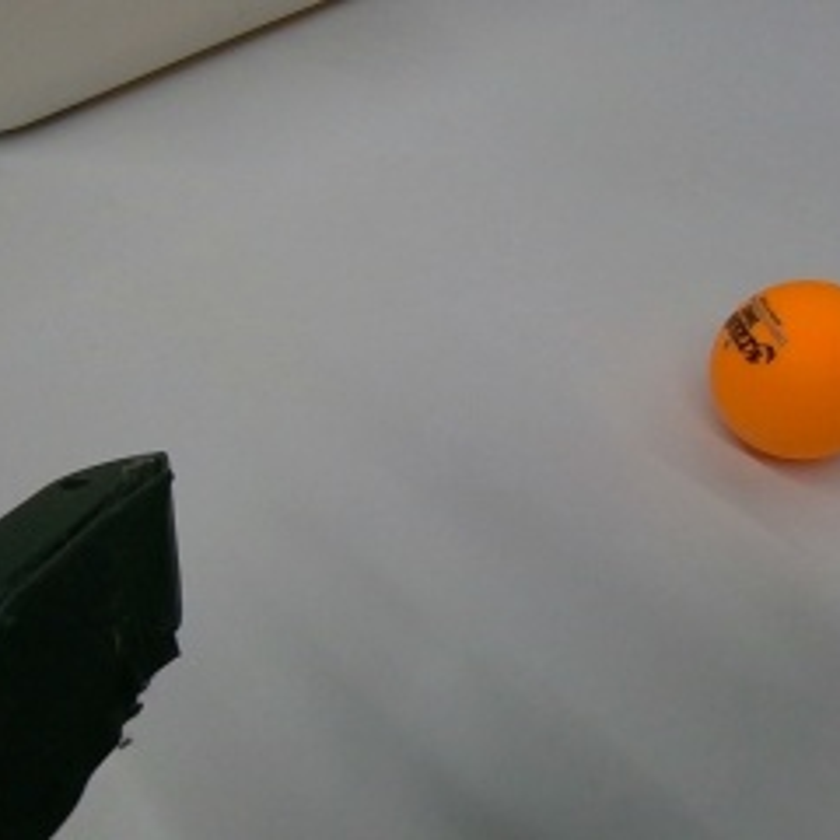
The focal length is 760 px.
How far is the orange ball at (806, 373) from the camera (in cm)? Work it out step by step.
Physical span ≈ 3.8 cm
Edges: (806, 281), (806, 456)
Span in the image = 456 − 281 = 175 px
Depth = focal length × physical span / span in the image = 760 × 3.8 / 175 = 16.5 cm
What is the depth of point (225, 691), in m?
0.150
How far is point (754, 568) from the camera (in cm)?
15.9
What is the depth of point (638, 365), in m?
0.200
